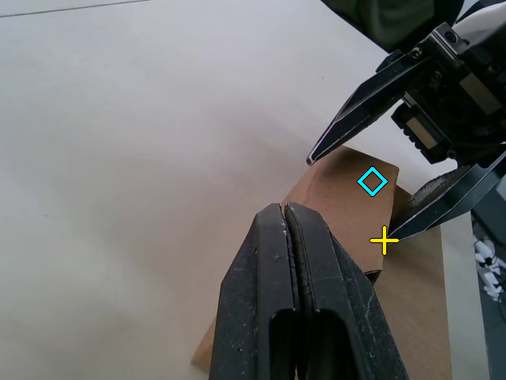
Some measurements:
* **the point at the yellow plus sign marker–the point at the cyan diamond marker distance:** 1.1 inches
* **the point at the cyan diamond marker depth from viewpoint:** 5.1 inches
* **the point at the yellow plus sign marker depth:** 4.4 inches
